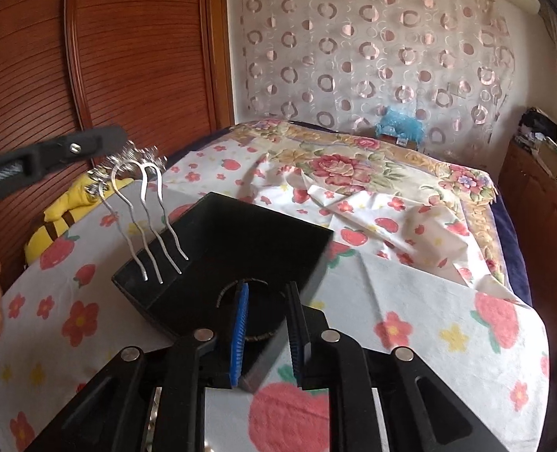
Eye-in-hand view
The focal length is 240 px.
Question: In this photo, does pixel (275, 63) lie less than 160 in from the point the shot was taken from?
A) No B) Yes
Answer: B

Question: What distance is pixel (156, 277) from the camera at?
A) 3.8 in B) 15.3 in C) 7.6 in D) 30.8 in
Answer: C

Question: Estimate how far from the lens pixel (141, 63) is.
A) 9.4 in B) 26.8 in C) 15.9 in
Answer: B

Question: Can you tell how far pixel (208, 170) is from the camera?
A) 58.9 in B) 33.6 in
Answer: B

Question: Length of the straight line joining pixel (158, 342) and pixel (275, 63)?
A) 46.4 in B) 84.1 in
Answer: B

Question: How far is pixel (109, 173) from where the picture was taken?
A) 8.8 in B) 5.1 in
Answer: B

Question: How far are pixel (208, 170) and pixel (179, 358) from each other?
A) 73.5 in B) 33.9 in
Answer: B

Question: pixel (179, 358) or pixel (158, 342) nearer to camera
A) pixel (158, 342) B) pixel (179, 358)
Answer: B

